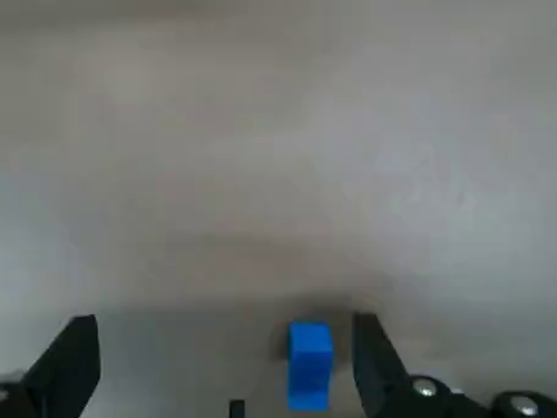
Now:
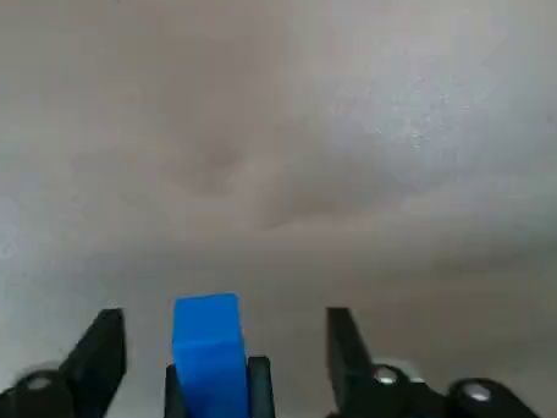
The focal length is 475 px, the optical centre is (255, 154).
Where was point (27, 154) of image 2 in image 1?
[166, 261]
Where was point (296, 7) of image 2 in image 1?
[390, 185]
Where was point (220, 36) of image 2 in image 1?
[331, 197]
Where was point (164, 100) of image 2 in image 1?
[279, 236]
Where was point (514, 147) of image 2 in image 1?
[540, 303]
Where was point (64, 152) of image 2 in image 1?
[194, 263]
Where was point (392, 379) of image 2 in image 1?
on the gripper
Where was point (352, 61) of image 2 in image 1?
[424, 227]
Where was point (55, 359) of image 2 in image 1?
out of view
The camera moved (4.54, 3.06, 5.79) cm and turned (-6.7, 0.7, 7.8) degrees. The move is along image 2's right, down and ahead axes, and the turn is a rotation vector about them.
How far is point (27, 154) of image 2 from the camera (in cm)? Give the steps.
Match in image 1: (166, 261)
Lens distortion: small
With the camera's turn undone = (166, 261) rotated by (6.7, -0.7, -7.8) degrees = (173, 215)
Disparity in x = 173 - 27 = 146 px
Pixels from centre = 173 - 255 = -82 px
Depth = (focal length * move right - pixels from centre * move ahead) / disparity = (475 * 4.54 - (-82) * 5.79) / 146 = (2156.5 - (-474.78)) / 146 = 2631.28 / 146 = 18.0 cm
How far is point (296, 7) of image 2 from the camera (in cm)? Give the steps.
Match in image 1: (390, 185)
Lens distortion: small
With the camera's turn undone = (390, 185) rotated by (6.7, -0.7, -7.8) degrees = (383, 111)
Disparity in y = 111 - 7 = 104 px
Pixels from centre = 111 - 154 = -43 px
Depth = (focal length * move down - pixels from centre * move ahead) / disparity = (475 * 3.06 - (-43) * 5.79) / 104 = (1453.5 - (-248.97)) / 104 = 1702.47 / 104 = 16.4 cm
